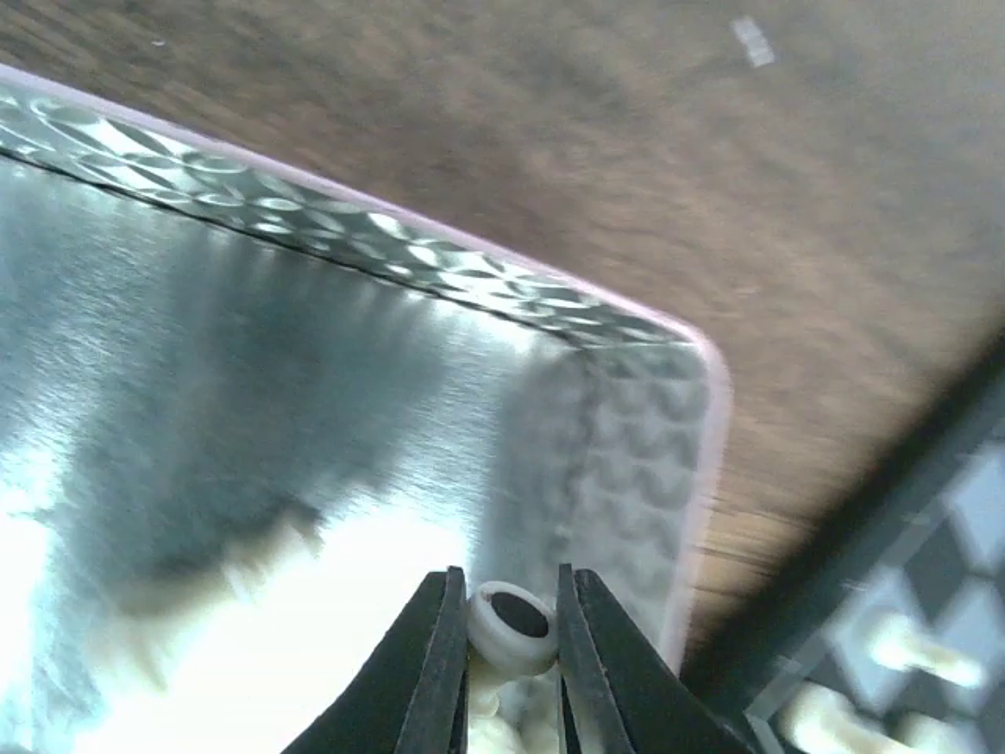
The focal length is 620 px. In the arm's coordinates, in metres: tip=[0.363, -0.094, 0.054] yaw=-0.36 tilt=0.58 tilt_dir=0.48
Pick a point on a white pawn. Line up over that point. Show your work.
White pawn: at (916, 729)
Going straight down, the gripper lands at: (512, 606)
Error right in the image ≈ 0.145 m
Error up in the image ≈ -0.073 m
Image right, in the arm's axes = (cos(yaw), sin(yaw)) = (cos(-0.36), sin(-0.36)) = (0.936, -0.352)
Image up, in the arm's axes = (-sin(yaw), cos(yaw)) = (0.352, 0.936)
Move = error right * image right + error up * image up = 0.145 * (0.936, -0.352) + (-0.073) * (0.352, 0.936) = (0.110, -0.119) m
New position = tip + move = (0.363, -0.094) + (0.110, -0.119) = (0.473, -0.213) m
Distance to move = sqrt(0.110^2 + (-0.119)^2) = 0.162 m
Lined up before the move (within 0.02 m)? 0.162 >= 0.02, so no
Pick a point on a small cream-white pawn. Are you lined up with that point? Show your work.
Small cream-white pawn: at (899, 644)
Going straight down, the gripper lands at: (512, 606)
Error right in the image ≈ 0.134 m
Error up in the image ≈ -0.045 m
Image right, in the arm's axes = (cos(yaw), sin(yaw)) = (cos(-0.36), sin(-0.36)) = (0.936, -0.352)
Image up, in the arm's axes = (-sin(yaw), cos(yaw)) = (0.352, 0.936)
Move = error right * image right + error up * image up = 0.134 * (0.936, -0.352) + (-0.045) * (0.352, 0.936) = (0.110, -0.089) m
New position = tip + move = (0.363, -0.094) + (0.110, -0.089) = (0.473, -0.183) m
Distance to move = sqrt(0.110^2 + (-0.089)^2) = 0.141 m
Lined up (within 0.02 m)? 0.141 >= 0.02, so no
